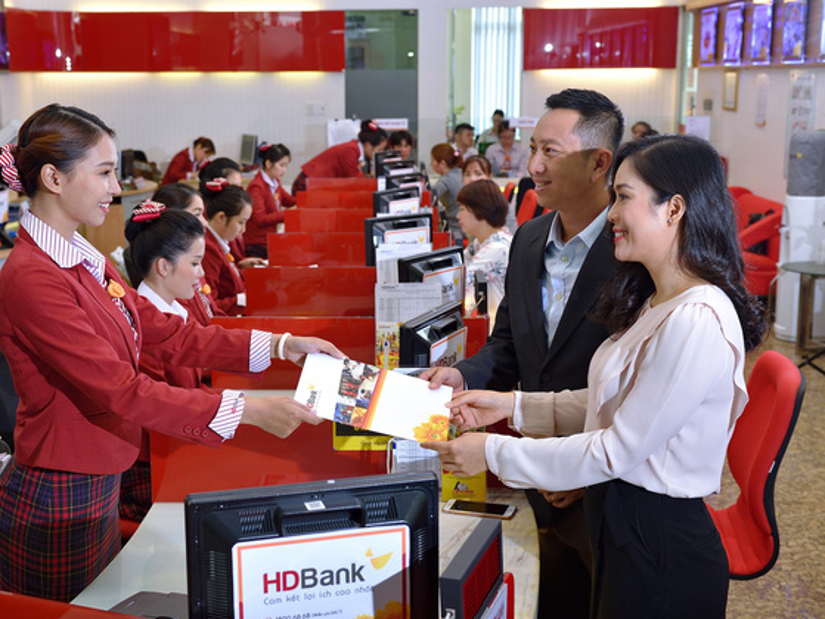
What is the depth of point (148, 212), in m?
3.171
